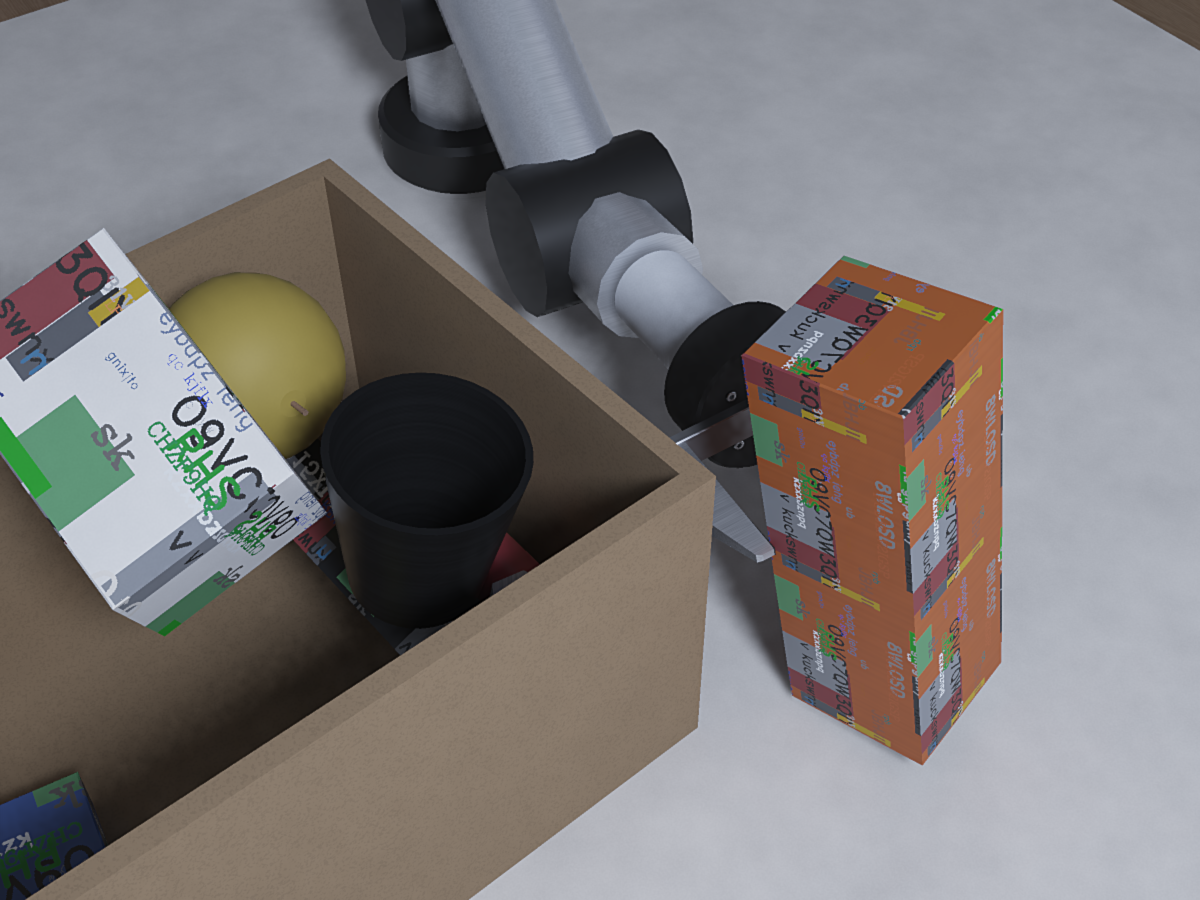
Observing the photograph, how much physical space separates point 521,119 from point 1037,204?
34.8 cm

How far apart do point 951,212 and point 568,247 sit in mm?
294

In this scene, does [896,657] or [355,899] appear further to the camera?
[896,657]

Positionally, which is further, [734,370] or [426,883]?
[734,370]

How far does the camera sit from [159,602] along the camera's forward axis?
564mm

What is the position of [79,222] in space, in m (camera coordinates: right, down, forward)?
(-0.320, -0.140, 0.955)

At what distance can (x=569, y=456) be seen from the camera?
647mm

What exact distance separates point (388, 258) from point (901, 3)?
0.579 meters

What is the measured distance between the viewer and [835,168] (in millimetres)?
988

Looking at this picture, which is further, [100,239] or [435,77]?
[435,77]

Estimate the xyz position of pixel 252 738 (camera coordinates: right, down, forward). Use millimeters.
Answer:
(-156, 130, 698)

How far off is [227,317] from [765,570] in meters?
0.292

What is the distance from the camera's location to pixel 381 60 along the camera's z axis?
107.5 centimetres

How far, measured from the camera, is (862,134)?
3.321ft

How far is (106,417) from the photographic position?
0.556m

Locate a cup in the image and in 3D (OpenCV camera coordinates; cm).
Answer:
(423, 480), at (-7.2, 1.3, 63.7)

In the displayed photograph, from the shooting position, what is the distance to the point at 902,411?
0.533 m

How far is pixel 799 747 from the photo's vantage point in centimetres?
69.6
